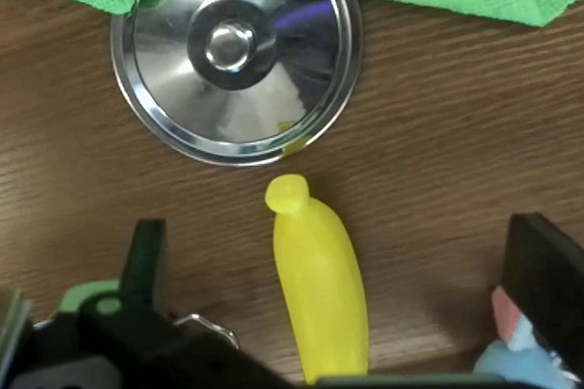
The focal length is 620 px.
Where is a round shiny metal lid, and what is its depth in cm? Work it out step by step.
Location: (234, 77)
Endpoints: (112, 52), (351, 90)
Size in pixels = √((351 − 112)² + (90 − 52)²) = 242 px
True size ≈ 9.5 cm
Depth = focal length × true size ÷ size in pixels = 620 × 9.5 ÷ 242 = 24.3 cm
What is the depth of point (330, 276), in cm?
23.7
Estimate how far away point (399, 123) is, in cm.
23.8
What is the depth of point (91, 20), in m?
0.250
